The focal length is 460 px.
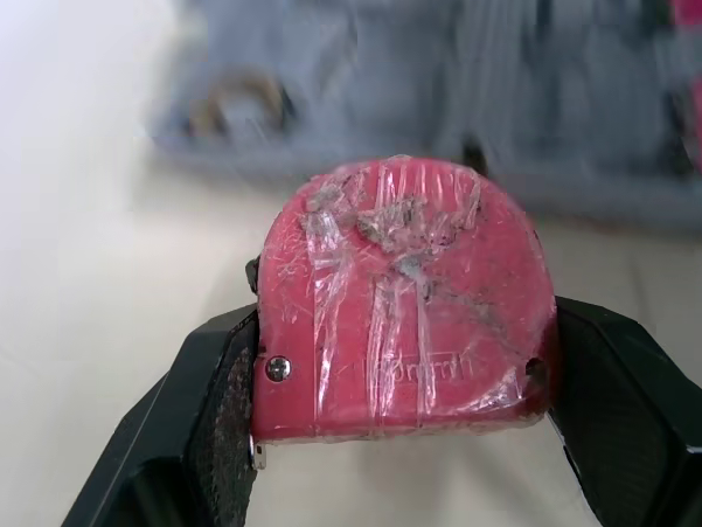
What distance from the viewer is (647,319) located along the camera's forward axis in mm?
127

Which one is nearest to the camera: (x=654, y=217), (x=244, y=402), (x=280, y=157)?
(x=244, y=402)

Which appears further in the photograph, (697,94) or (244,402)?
(697,94)

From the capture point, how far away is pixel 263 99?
178mm

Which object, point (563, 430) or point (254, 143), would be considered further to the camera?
point (254, 143)

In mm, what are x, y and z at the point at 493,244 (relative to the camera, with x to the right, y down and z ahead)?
(28, -4, 89)

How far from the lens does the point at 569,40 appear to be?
185mm

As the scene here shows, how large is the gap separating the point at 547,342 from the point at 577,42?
156 mm

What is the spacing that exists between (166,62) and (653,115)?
0.201 metres

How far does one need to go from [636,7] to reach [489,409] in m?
0.201

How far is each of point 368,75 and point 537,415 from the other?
5.96 inches

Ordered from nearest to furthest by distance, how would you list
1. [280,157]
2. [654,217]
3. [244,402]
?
1. [244,402]
2. [654,217]
3. [280,157]

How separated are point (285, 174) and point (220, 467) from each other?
114 millimetres

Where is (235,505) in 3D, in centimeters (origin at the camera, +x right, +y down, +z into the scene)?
(-1.8, 3.8, 7.2)

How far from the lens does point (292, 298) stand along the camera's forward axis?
8.7cm

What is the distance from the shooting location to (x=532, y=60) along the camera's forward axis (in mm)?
182

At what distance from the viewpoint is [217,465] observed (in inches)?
2.59

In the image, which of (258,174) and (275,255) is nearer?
(275,255)

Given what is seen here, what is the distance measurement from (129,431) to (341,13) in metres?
0.204

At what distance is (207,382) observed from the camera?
0.221 feet

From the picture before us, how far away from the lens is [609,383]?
0.227 ft

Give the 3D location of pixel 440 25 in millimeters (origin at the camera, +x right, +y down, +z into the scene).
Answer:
(38, -102, 196)

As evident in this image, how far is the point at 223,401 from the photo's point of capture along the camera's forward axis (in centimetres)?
7.0
